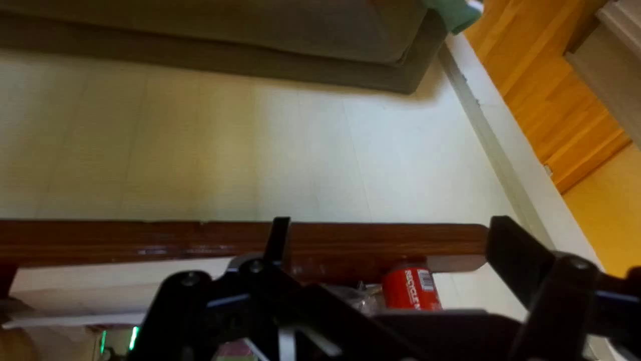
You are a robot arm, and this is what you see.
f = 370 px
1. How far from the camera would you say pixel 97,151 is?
18.6 in
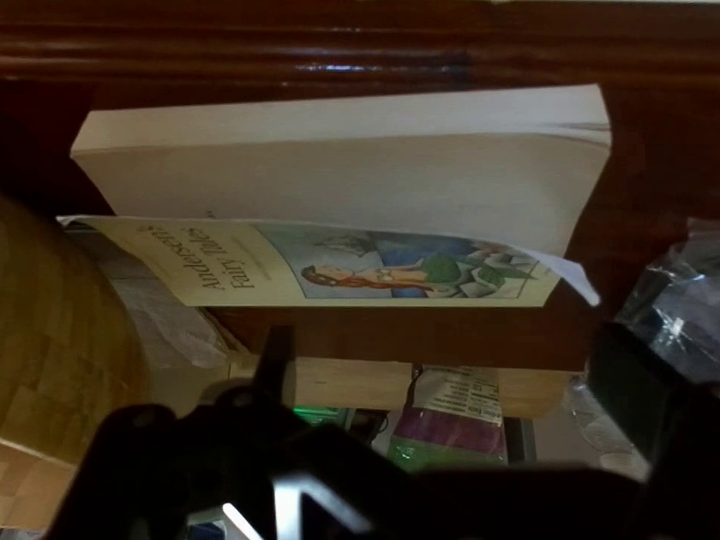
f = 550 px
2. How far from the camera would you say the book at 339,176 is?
8.3 in
